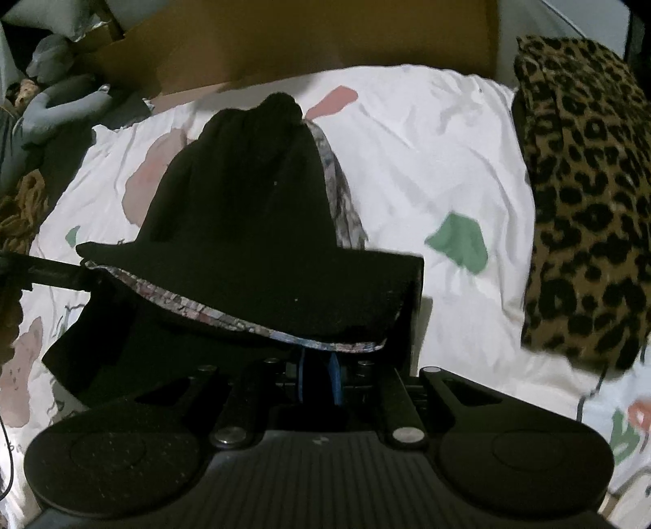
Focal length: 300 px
What's nearer the camera in this picture, the surface at [218, 73] or the surface at [430, 169]? Return JSON. -> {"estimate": "surface at [430, 169]"}
Is it the surface at [377, 48] or the surface at [537, 76] that's closer to the camera? Return JSON. -> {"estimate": "surface at [537, 76]"}
Using depth, how far is the surface at [537, 76] from the surface at [369, 204] (cm)? Return JSON. -> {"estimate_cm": 20}
Camera-to-surface at [369, 204] range (cm)? Return JSON. -> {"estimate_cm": 24}
depth check: the surface at [493, 294] vs the surface at [151, 55], which is farther
Return JSON. -> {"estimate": "surface at [151, 55]"}
Please estimate how far the surface at [430, 169] lies from the surface at [377, 48]. (Unit: cm) Return JSON. -> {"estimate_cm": 25}
